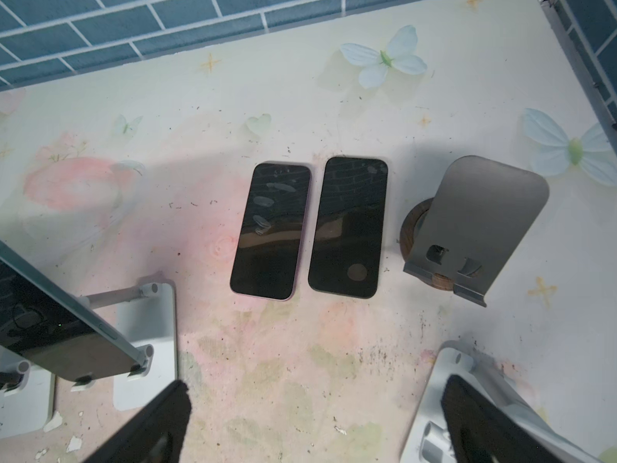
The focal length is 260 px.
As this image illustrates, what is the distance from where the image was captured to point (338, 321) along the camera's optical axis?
26.2 centimetres

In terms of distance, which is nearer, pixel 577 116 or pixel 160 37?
pixel 577 116

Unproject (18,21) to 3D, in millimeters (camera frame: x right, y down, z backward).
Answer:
(-417, -284, -395)

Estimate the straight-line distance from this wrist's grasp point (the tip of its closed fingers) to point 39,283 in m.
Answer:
0.176

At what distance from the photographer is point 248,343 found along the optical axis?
266 millimetres

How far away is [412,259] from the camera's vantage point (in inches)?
9.24

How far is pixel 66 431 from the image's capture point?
0.862ft

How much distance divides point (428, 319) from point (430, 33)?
0.357 m

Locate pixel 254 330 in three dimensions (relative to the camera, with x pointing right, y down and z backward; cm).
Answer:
(-5.6, 9.7, -27.0)

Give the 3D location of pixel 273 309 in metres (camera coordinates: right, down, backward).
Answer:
(-0.036, 0.078, -0.274)

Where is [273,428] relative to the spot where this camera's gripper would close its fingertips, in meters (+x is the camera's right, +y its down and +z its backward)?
(-0.033, 0.120, -0.147)

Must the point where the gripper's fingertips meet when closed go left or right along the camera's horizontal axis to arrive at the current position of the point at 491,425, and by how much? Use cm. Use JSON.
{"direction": "right", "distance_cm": 4.9}

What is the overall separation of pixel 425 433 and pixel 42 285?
0.302 metres

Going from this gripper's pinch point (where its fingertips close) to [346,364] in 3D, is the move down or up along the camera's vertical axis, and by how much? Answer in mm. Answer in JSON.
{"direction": "down", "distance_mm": 67}

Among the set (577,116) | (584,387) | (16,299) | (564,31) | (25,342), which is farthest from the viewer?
(564,31)

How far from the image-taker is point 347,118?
0.338 meters

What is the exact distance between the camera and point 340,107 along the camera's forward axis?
34.5 centimetres

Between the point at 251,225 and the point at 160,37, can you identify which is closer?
the point at 251,225

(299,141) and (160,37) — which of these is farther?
(160,37)

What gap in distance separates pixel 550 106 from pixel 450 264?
0.246m

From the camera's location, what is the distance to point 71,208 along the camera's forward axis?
35.0 cm

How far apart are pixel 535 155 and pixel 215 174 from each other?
0.375m

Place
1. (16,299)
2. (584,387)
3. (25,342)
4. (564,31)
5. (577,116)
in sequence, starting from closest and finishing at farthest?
(16,299) < (25,342) < (584,387) < (577,116) < (564,31)

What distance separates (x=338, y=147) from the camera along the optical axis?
32.6cm

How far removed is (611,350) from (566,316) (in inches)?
1.62

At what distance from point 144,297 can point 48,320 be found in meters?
0.105

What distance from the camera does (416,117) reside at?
0.325 metres
